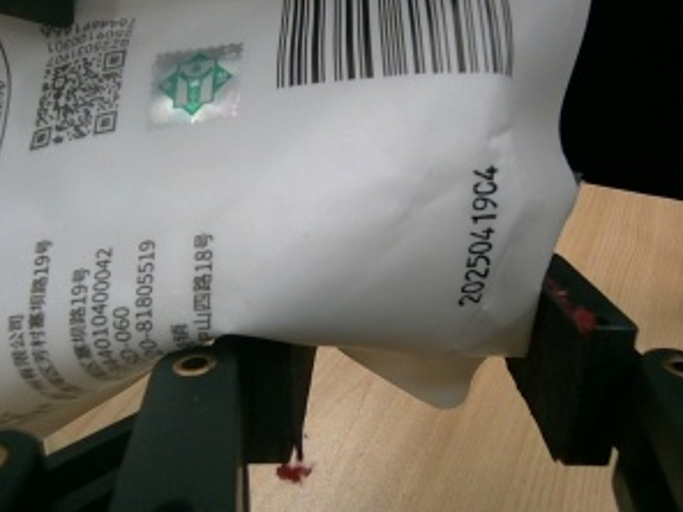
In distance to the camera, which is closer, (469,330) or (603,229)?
(469,330)

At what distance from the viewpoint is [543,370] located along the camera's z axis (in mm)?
77

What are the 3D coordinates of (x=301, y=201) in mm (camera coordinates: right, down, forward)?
(-5, -7, 62)

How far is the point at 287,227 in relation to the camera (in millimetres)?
62

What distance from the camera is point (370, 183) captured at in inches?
2.37

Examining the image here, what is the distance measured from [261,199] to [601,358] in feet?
0.16

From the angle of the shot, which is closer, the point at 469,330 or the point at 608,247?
the point at 469,330

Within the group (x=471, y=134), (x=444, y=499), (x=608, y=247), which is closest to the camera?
(x=471, y=134)

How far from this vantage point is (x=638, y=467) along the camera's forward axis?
2.50 inches

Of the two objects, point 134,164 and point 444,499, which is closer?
point 134,164

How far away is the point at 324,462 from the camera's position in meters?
0.18

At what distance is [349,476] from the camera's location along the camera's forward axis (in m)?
0.18

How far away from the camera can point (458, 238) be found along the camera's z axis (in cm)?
6.3

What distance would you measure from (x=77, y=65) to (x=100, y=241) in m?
0.03

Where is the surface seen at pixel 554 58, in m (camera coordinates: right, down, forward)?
(0.028, -0.026, 0.064)

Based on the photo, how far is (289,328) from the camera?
6.5 centimetres

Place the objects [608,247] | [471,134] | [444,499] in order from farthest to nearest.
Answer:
[608,247] → [444,499] → [471,134]

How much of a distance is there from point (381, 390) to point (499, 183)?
0.16m

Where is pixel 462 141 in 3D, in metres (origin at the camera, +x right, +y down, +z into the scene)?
(0.015, -0.014, 0.061)

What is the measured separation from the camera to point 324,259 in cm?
6.1

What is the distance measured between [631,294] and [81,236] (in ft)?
0.85

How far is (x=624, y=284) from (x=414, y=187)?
24.0 centimetres

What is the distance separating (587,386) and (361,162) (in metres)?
0.04
